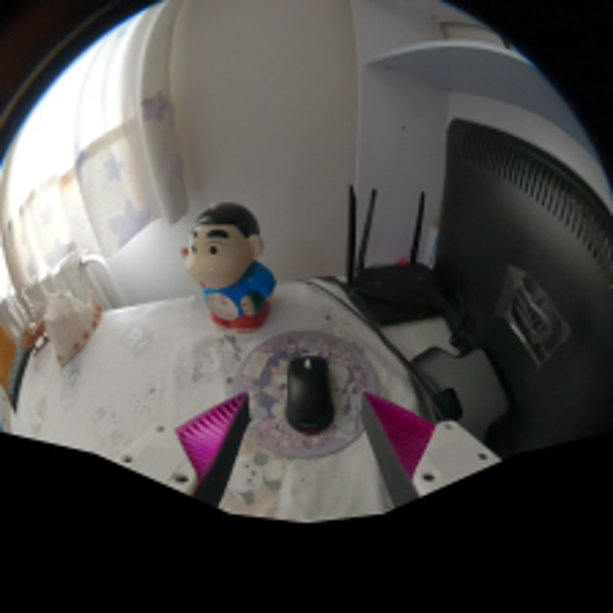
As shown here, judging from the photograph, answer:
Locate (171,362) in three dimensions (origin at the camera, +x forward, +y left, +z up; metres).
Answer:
(0.383, 0.251, -0.105)

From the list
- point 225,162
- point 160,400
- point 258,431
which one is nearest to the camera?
point 258,431

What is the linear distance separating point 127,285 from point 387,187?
0.949 metres

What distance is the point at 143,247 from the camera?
638 millimetres

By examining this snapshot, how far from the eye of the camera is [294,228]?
695mm

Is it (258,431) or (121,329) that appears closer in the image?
(258,431)

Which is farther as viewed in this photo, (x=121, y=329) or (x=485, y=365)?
(x=121, y=329)

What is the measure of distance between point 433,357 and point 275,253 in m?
0.574

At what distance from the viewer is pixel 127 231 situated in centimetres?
48.9

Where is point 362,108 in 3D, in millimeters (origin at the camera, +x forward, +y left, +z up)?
(414, -134, 476)

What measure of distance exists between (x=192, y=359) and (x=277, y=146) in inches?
21.19

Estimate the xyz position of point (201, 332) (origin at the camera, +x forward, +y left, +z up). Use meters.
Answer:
(0.433, 0.206, -0.052)

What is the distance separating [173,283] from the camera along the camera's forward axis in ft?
2.486

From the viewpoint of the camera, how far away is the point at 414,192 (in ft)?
1.932

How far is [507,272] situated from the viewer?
17.0cm

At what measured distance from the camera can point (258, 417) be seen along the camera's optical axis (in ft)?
1.051

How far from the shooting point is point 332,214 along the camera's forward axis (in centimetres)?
67.4

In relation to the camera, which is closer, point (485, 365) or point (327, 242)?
point (485, 365)

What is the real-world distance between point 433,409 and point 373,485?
13.5 cm

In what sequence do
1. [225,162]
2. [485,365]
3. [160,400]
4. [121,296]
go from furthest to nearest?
[121,296], [225,162], [160,400], [485,365]

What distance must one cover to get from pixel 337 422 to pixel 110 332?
53.7 centimetres

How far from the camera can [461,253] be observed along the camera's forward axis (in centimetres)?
27.5

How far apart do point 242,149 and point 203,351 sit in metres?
0.500
